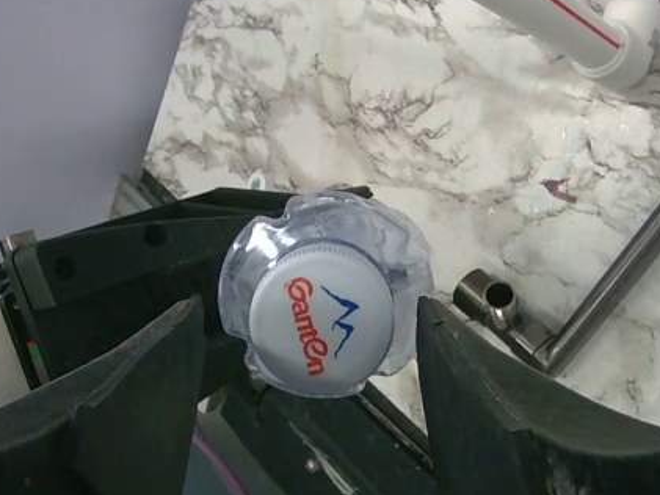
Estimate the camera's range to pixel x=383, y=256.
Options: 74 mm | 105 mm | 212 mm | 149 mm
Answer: 149 mm
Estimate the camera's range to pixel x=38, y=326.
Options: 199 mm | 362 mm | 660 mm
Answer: 199 mm
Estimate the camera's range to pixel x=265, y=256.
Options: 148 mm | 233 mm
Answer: 148 mm
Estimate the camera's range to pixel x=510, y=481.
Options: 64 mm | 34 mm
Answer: 64 mm
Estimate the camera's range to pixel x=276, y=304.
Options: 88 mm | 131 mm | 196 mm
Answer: 131 mm
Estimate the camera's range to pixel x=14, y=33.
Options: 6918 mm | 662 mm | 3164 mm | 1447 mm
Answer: 662 mm
